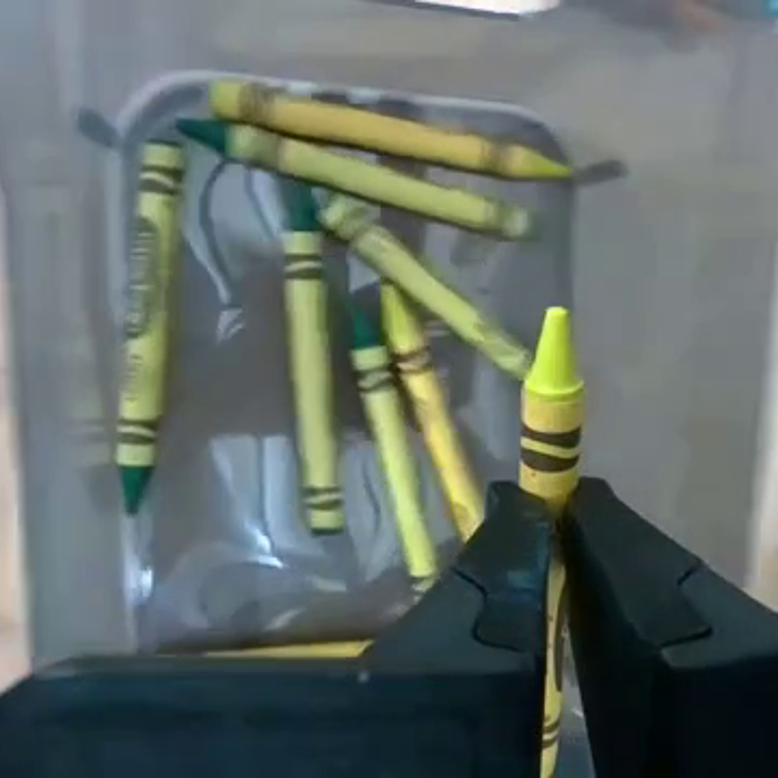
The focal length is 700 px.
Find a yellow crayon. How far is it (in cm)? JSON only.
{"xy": [342, 126], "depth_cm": 17.7}
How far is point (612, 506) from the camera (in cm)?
9.5
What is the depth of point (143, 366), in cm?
17.8
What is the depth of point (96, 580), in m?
0.19
